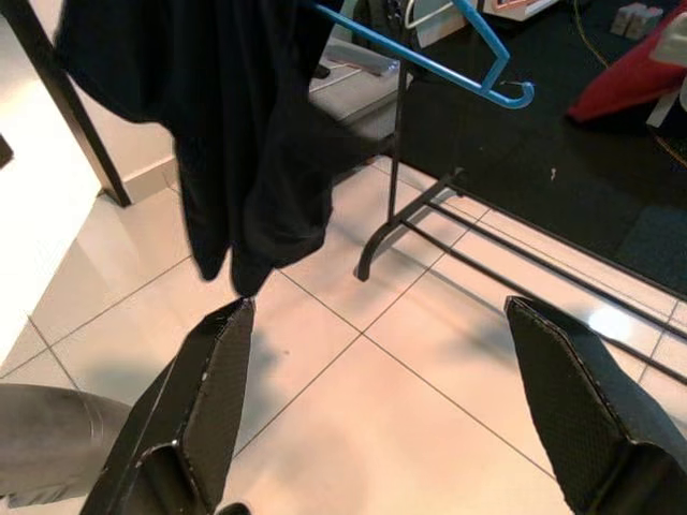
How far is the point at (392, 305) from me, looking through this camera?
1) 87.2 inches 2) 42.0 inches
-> 2
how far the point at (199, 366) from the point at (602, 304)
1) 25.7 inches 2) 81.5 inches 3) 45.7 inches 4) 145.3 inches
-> 3
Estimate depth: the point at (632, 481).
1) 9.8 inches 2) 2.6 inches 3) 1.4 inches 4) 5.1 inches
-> 2
